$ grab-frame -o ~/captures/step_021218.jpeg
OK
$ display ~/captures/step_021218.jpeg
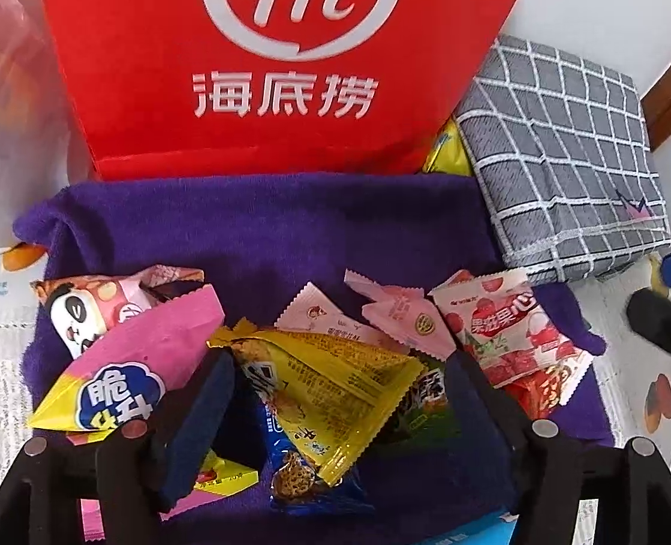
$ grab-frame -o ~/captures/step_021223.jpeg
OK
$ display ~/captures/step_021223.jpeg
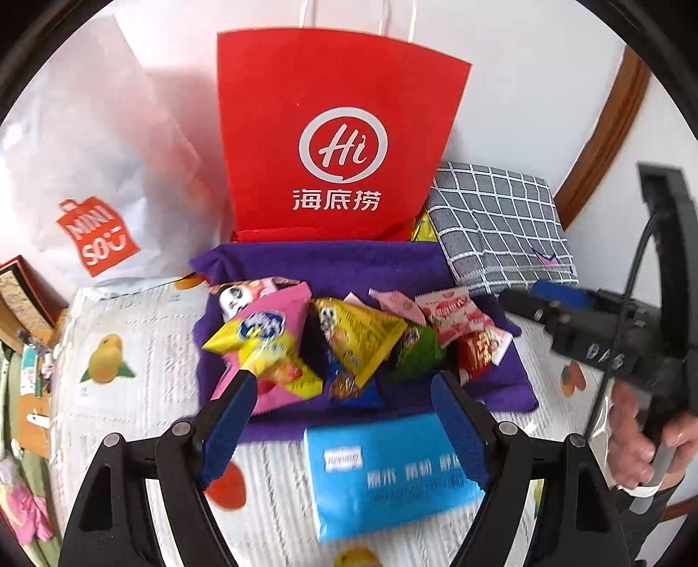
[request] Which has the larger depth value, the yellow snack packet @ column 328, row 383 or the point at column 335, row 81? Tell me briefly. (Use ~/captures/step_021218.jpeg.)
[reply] The point at column 335, row 81 lies farther out.
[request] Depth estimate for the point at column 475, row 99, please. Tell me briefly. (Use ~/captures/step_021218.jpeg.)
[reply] Roughly 24.3 cm.
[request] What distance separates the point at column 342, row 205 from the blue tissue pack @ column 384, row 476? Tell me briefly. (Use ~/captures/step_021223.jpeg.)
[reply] That's roughly 26.2 cm.
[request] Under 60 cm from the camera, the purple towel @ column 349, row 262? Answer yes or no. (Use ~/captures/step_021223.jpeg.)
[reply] Yes.
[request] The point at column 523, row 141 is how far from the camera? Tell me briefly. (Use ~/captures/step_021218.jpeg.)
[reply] About 24.9 cm.
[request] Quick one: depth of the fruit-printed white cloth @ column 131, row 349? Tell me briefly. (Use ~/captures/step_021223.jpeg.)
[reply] It's 23.1 cm away.
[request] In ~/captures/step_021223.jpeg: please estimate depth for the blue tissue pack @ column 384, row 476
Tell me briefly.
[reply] I'd say 15.7 cm.
